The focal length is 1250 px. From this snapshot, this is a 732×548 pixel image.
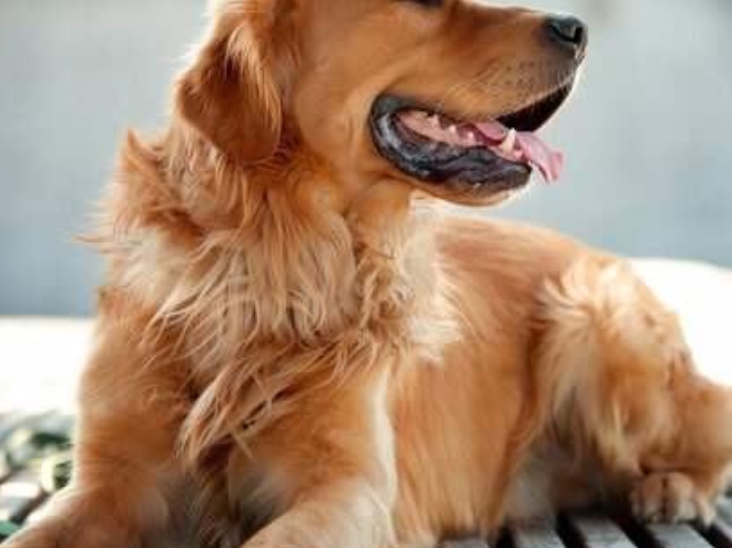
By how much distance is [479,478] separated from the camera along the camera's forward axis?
324cm

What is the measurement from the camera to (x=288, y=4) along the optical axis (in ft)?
9.71

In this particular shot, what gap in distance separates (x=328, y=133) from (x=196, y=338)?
1.81ft

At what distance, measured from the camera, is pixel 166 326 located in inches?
109

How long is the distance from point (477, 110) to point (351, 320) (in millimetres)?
566

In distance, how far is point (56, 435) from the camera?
13.8ft

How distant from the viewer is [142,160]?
2907 mm

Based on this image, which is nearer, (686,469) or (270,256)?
(270,256)

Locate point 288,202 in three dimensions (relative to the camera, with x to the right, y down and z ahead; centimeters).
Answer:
(-18, -16, 283)

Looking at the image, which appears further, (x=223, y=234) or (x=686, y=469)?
(x=686, y=469)

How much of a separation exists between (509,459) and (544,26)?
117 centimetres

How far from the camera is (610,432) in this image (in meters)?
3.39

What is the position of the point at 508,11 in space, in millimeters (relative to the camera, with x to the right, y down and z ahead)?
(342, -632, 2987)

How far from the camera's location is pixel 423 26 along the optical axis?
115 inches

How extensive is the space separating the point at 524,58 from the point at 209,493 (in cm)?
122

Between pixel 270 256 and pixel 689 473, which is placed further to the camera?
pixel 689 473

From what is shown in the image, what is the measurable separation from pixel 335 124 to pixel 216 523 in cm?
93

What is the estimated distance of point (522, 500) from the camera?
11.0ft

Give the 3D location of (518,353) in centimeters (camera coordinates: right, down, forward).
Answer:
(42, 22, 342)

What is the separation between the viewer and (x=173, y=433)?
268 centimetres

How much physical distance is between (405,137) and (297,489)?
0.84 metres
